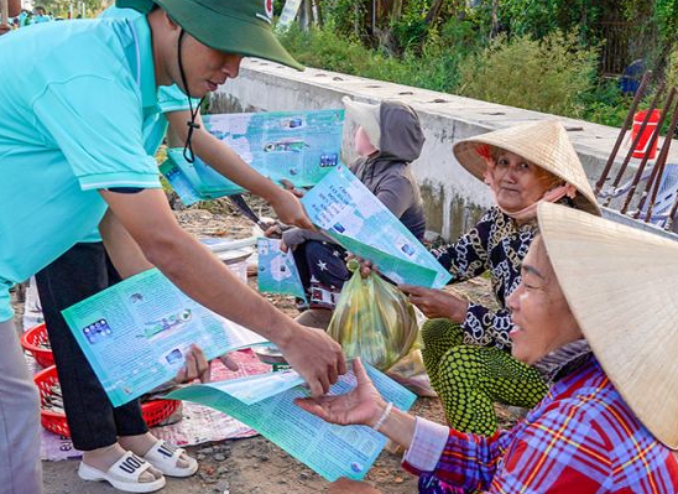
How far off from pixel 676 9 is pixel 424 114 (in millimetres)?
7333

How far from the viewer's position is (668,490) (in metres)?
1.53

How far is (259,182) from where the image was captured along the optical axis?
3.19 m

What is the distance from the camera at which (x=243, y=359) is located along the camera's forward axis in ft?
14.6

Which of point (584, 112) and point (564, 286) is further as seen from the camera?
point (584, 112)

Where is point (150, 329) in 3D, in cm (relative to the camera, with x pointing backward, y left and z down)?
(-214, 48, 21)

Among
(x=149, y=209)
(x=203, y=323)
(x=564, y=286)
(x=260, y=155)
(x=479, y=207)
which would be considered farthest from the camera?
(x=479, y=207)

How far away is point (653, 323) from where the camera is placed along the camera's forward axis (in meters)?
1.52

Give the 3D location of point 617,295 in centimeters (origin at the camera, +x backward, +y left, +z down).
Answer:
(-153, -47, 8)

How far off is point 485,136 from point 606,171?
93 centimetres

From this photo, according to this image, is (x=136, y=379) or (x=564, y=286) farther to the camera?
(x=136, y=379)

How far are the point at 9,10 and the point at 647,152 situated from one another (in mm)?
3731

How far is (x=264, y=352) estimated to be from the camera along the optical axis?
14.6ft

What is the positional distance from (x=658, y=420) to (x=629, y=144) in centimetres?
349

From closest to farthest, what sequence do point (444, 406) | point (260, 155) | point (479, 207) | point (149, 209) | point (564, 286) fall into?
point (564, 286), point (149, 209), point (444, 406), point (260, 155), point (479, 207)

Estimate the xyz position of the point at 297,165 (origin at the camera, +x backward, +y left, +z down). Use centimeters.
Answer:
(-391, 19, -36)

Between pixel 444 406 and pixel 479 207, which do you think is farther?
pixel 479 207

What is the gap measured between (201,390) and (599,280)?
0.86 m

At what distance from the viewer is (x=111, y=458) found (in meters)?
3.27

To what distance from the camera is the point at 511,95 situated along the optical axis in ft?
29.9

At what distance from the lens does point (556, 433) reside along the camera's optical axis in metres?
1.51

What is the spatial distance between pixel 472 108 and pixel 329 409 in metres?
5.25

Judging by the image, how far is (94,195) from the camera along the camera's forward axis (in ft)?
6.91
